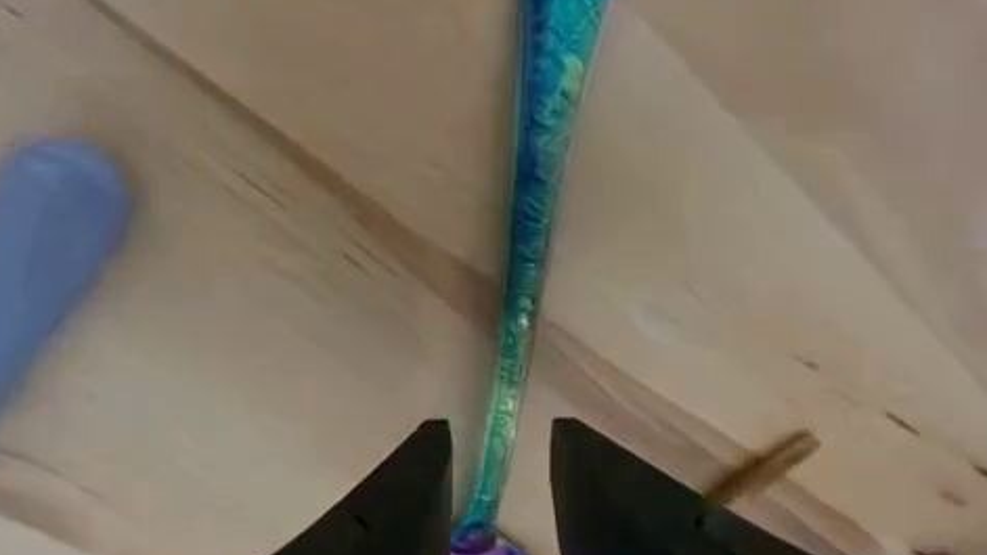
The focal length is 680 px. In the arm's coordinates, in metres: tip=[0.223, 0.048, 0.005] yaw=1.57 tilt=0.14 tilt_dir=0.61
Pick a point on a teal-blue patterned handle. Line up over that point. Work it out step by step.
Teal-blue patterned handle: pixel (568, 17)
Where the gripper would land: (497, 389)
Error right in the image ≈ 0.008 m
Error up in the image ≈ 0.061 m
Image right, in the arm's axes = (cos(yaw), sin(yaw)) = (cos(1.57), sin(1.57)) = (0.001, 1.000)
Image up, in the arm's axes = (-sin(yaw), cos(yaw)) = (-1.000, 0.001)
Move = error right · image right + error up · image up = 0.008 · (0.001, 1.000) + 0.061 · (-1.000, 0.001) = (-0.061, 0.008) m
New position = tip + move = (0.223, 0.048) + (-0.061, 0.008) = (0.162, 0.056) m
Distance to move = √((-0.061)² + 0.008²) = 0.062 m
Lined up already (within 0.02 m)? 0.062 ≥ 0.02, so no
